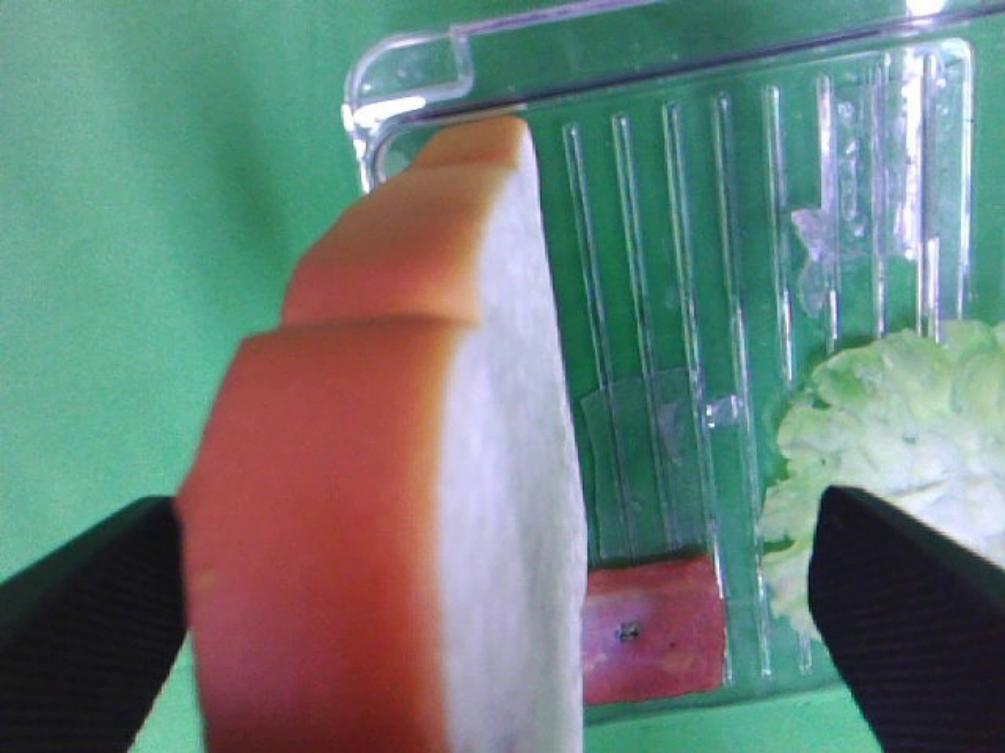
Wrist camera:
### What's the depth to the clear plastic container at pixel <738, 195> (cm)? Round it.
18

